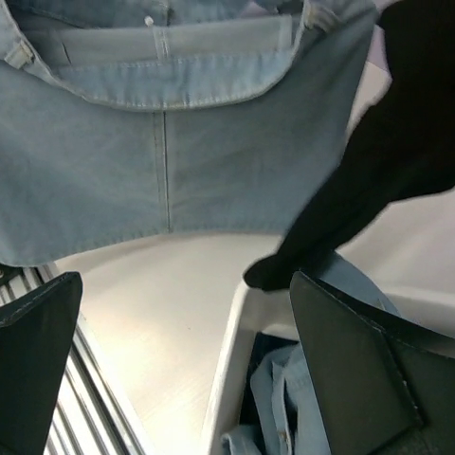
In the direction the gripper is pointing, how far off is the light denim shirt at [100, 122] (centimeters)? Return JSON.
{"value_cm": 23.3}

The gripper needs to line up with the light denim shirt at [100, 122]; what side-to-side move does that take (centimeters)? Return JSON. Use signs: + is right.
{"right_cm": -8.4}

